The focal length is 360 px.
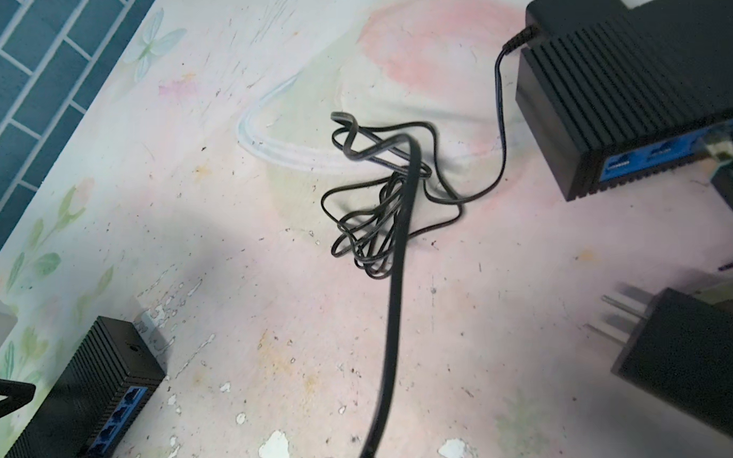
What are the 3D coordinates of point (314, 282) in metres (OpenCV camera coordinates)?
(-0.034, 0.034, 0.231)

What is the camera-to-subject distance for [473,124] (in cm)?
23.3

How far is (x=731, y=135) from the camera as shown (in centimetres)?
13.8

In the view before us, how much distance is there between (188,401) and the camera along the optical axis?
23.1 cm

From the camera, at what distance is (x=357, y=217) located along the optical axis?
9.37 inches

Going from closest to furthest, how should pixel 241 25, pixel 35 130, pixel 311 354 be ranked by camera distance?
1. pixel 311 354
2. pixel 241 25
3. pixel 35 130

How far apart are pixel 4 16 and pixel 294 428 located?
581mm

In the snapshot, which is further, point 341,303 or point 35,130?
point 35,130

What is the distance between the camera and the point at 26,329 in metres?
0.343

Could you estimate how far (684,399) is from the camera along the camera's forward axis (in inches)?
4.90

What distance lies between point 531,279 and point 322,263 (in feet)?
0.400

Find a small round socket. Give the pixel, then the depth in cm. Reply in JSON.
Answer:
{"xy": [132, 349], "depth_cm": 24.7}

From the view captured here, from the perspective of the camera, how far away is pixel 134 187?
1.183 feet

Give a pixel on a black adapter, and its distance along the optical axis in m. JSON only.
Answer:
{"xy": [722, 391], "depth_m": 0.121}

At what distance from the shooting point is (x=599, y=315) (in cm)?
16.6

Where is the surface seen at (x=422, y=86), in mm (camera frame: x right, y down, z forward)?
(37, -90, 262)

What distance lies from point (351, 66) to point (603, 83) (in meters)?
0.188

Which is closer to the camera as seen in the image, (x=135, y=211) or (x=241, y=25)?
(x=135, y=211)

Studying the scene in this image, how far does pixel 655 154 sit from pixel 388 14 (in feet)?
0.733
